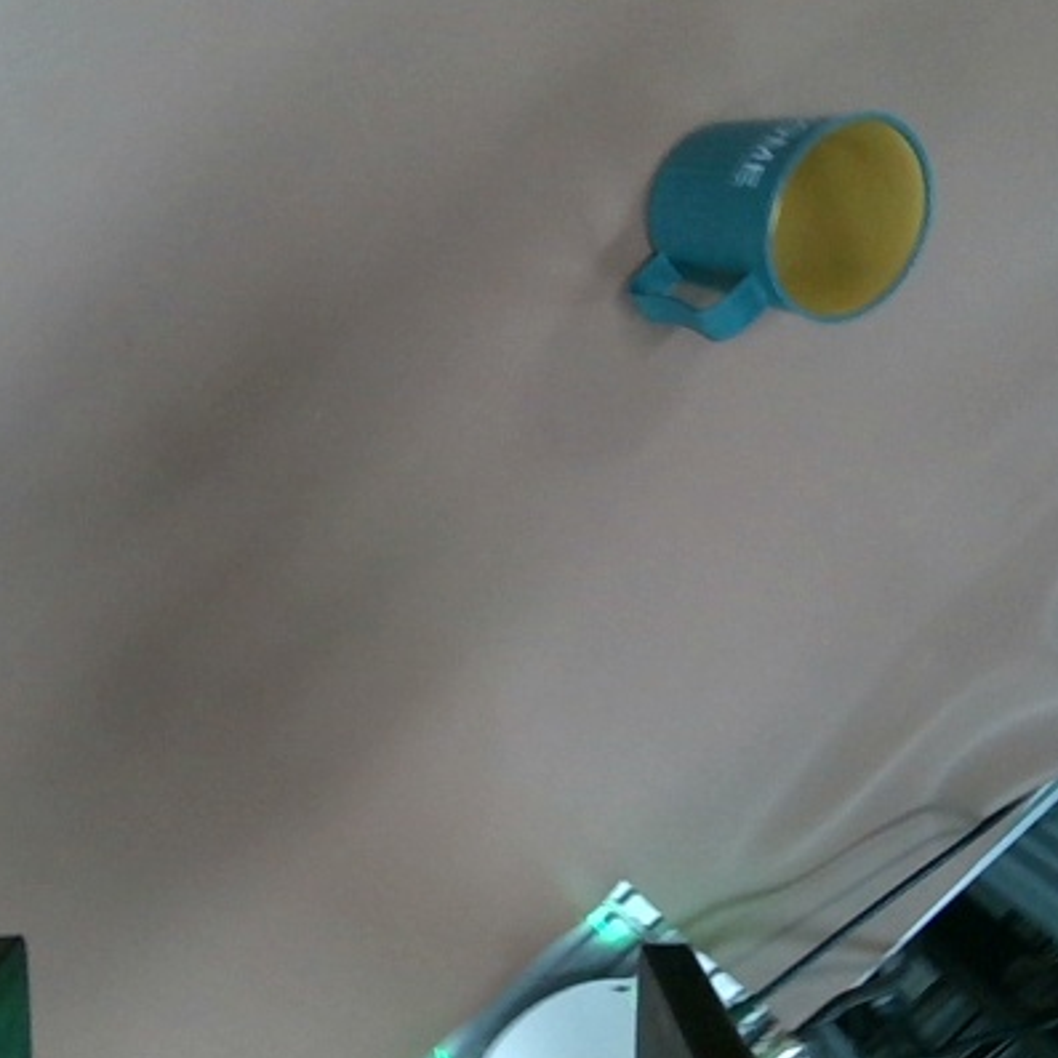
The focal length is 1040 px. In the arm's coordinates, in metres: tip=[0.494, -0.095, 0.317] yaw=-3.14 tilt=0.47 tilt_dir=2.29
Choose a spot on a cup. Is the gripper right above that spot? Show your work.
Cup: pixel (848, 206)
Where the gripper would land: (138, 423)
Offset right in the image ~ 0.306 m
Offset up in the image ~ 0.079 m
Image right, in the arm's axes = (cos(yaw), sin(yaw)) = (cos(-3.14), sin(-3.14)) = (-1.000, -0.002)
Image up, in the arm's axes = (-sin(yaw), cos(yaw)) = (0.002, -1.000)
Move = offset right * image right + offset up * image up = 0.306 * (-1.000, -0.002) + 0.079 * (0.002, -1.000) = (-0.306, -0.080) m
Goal = tip + move = (0.494, -0.095) + (-0.306, -0.080) = (0.188, -0.175) m
Distance to move = sqrt((-0.306)**2 + (-0.080)**2) = 0.316 m
Lined up (within 0.02 m)? 0.316 >= 0.02, so no
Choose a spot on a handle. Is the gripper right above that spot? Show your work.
Handle: pixel (728, 318)
Where the gripper would land: (138, 423)
Offset right in the image ~ 0.238 m
Offset up in the image ~ 0.039 m
Image right, in the arm's axes = (cos(yaw), sin(yaw)) = (cos(-3.14), sin(-3.14)) = (-1.000, -0.002)
Image up, in the arm's axes = (-sin(yaw), cos(yaw)) = (0.002, -1.000)
Move = offset right * image right + offset up * image up = 0.238 * (-1.000, -0.002) + 0.039 * (0.002, -1.000) = (-0.238, -0.039) m
Goal = tip + move = (0.494, -0.095) + (-0.238, -0.039) = (0.256, -0.134) m
Distance to move = sqrt((-0.238)**2 + (-0.039)**2) = 0.241 m
Lined up (within 0.02 m)? 0.241 >= 0.02, so no
